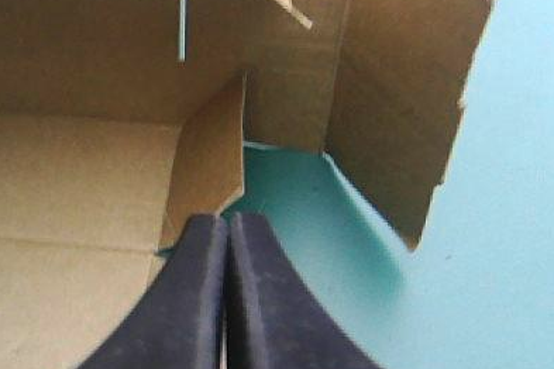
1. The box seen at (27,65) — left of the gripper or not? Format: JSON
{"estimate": true}
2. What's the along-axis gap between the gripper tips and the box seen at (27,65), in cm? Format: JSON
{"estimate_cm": 31.4}
